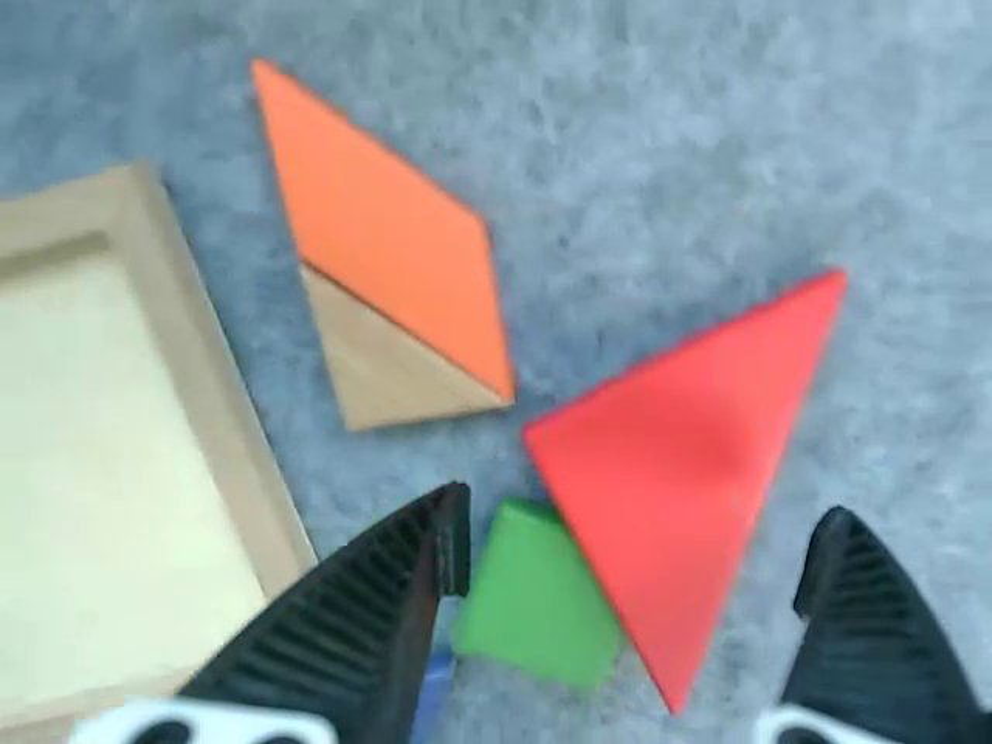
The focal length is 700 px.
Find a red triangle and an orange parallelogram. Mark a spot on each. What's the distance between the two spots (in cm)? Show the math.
Red triangle: pixel (698, 450), depth ≈ 12.9 cm
Orange parallelogram: pixel (388, 233), depth ≈ 13.0 cm
Difference in the image plane ≈ 7.0 cm
Depth difference = 13.0 - 12.9 = 0.1 cm
Straight-line distance = √(difference in the image plane² + depth difference²) = √(7.0² + 0.1²) = 7.0 cm
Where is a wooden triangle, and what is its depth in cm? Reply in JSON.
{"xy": [382, 371], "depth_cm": 13.7}
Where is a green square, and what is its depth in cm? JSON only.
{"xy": [544, 597], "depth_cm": 14.5}
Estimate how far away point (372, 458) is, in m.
0.152
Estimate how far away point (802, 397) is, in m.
0.141
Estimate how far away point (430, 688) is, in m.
0.169
